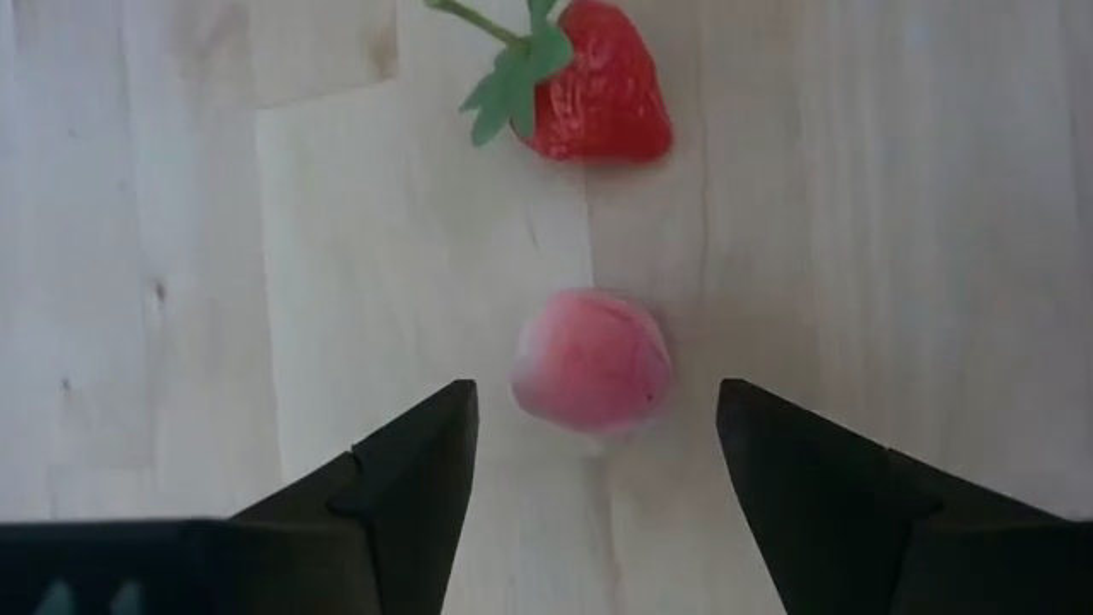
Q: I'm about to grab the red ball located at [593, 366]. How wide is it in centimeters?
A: 3.1 cm
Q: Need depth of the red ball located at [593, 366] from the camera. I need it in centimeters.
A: 10.6 cm
